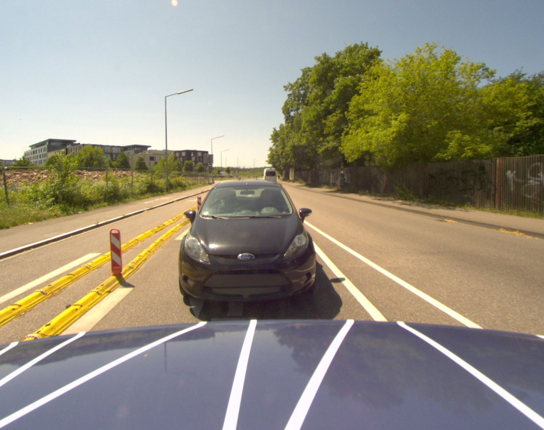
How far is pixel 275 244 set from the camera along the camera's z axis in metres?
3.49

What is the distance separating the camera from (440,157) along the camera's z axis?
42.6 feet

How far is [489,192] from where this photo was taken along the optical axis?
11826 mm

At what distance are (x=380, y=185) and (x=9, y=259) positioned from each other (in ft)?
63.4

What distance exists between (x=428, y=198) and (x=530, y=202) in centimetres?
506

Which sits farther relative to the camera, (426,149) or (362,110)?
(362,110)

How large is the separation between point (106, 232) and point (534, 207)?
14.0 meters

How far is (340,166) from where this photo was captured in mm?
30532

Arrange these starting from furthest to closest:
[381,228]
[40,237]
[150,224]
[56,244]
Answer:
[150,224] > [381,228] > [40,237] > [56,244]

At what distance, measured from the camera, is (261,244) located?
11.2ft

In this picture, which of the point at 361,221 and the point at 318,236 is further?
the point at 361,221

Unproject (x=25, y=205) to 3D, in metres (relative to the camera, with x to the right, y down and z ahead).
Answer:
(-10.68, -0.43, 11.76)

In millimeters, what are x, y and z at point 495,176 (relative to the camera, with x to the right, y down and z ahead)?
(8580, -1566, 11535)

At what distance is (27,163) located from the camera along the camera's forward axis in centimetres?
5638

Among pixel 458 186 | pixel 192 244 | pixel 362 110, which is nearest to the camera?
pixel 192 244

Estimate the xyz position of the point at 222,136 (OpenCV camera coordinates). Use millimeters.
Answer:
(-9283, -14643, 50940)

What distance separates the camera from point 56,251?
6.58 meters

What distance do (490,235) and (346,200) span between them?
10531mm

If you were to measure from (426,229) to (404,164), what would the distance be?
8.32 metres

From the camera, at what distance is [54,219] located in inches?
402

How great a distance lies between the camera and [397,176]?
58.5 ft

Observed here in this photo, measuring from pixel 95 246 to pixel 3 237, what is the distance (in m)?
3.18

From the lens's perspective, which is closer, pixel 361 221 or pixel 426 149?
pixel 361 221
